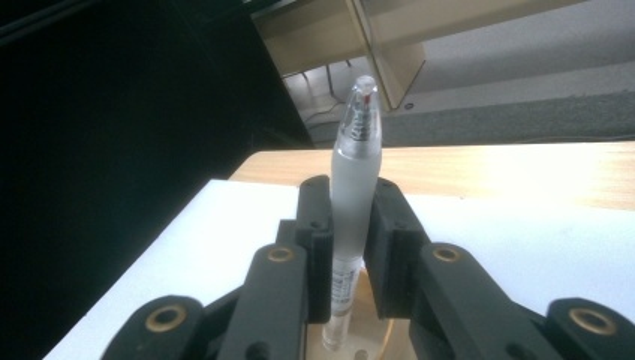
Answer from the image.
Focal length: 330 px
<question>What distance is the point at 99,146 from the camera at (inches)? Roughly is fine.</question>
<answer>40 in.</answer>
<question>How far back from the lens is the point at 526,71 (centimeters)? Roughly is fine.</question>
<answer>152 cm.</answer>
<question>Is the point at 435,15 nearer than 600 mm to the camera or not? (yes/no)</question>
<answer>No.</answer>
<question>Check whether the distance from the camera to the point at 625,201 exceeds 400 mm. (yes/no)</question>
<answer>No.</answer>
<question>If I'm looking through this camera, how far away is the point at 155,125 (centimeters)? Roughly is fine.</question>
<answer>114 cm.</answer>
